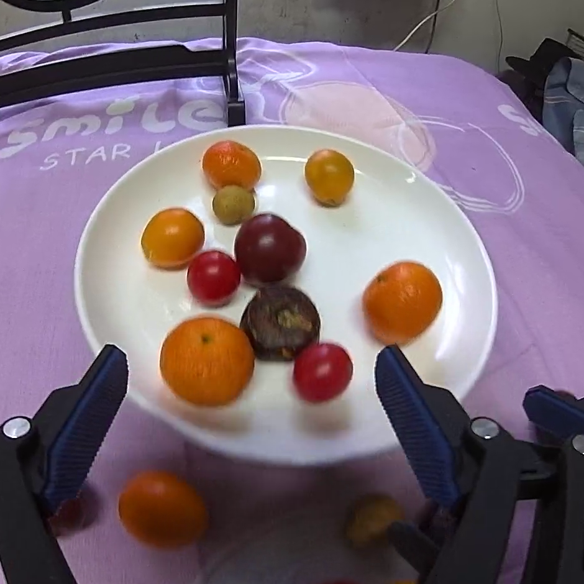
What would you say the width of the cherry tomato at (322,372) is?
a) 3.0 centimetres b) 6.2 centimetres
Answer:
a
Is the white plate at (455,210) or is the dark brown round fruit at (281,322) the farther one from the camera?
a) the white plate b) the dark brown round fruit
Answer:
a
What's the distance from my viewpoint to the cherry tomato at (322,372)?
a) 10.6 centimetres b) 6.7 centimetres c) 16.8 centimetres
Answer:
c
